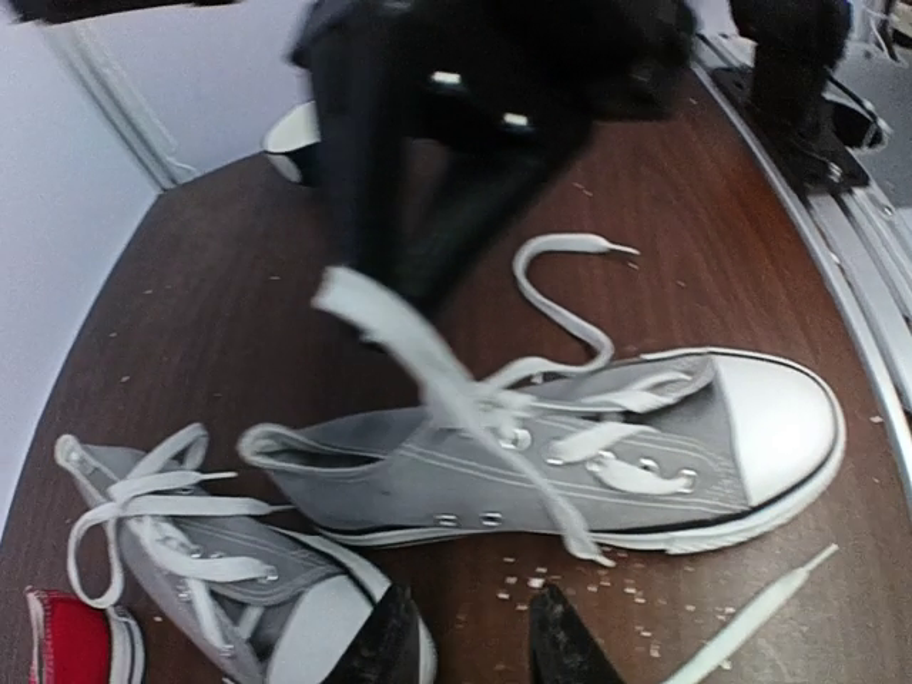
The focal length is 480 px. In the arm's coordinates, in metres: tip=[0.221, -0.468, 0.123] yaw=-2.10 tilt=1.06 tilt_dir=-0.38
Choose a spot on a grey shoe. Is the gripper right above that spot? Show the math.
Grey shoe: at (274, 602)
Going straight down, the gripper lands at: (544, 627)
Offset right in the image ~ -0.104 m
Offset up in the image ~ 0.004 m
Image right, in the arm's axes = (cos(yaw), sin(yaw)) = (cos(-2.10), sin(-2.10)) = (-0.505, -0.863)
Image up, in the arm's axes = (-sin(yaw), cos(yaw)) = (0.863, -0.505)
Move = offset right * image right + offset up * image up = -0.104 * (-0.505, -0.863) + 0.004 * (0.863, -0.505) = (0.056, 0.088) m
Target = tip + move = (0.221, -0.468) + (0.056, 0.088) = (0.277, -0.380) m
Distance to move = sqrt(0.056**2 + 0.088**2) = 0.104 m
Lined up (within 0.02 m)? 0.104 >= 0.02, so no
